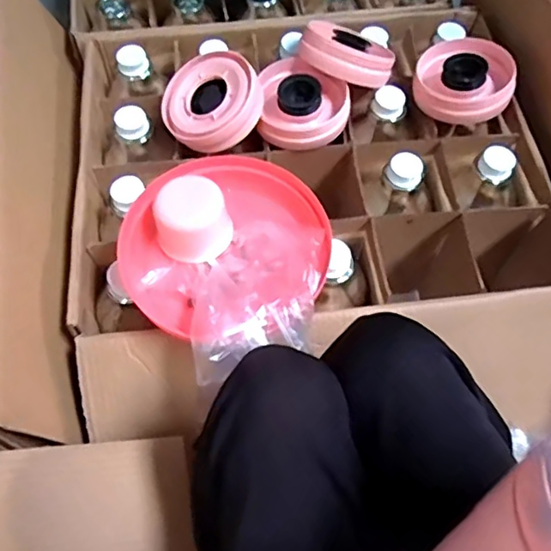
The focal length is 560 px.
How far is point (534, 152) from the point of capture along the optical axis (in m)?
0.759

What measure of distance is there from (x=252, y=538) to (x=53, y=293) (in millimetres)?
428

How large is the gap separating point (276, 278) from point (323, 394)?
0.694 feet

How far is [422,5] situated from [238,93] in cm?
41.6

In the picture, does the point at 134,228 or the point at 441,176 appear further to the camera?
the point at 441,176

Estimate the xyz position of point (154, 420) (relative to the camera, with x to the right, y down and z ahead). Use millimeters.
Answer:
(-136, 164, 635)

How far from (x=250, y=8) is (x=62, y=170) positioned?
417 mm

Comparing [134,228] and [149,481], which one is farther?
[134,228]

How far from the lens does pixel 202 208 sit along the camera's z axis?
627mm

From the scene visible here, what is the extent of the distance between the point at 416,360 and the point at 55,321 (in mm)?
448

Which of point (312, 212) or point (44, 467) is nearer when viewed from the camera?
point (44, 467)

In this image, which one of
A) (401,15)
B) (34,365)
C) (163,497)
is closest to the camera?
(163,497)

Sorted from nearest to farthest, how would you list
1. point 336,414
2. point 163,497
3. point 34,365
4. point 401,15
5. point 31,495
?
1. point 336,414
2. point 31,495
3. point 163,497
4. point 34,365
5. point 401,15

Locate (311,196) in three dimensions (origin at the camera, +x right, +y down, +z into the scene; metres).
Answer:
(0.041, -0.091, 0.647)

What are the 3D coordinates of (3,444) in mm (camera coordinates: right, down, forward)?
(-262, 163, 543)

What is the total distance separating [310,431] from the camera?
39.1 centimetres

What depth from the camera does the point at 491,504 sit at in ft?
0.920

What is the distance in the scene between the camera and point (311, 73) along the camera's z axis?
77.3cm

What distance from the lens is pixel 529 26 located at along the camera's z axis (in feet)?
2.683

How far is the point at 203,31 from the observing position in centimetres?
87.0

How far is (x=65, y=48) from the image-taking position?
896mm

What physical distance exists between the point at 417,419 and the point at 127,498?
0.981 feet

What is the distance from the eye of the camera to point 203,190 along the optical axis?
62.5 cm
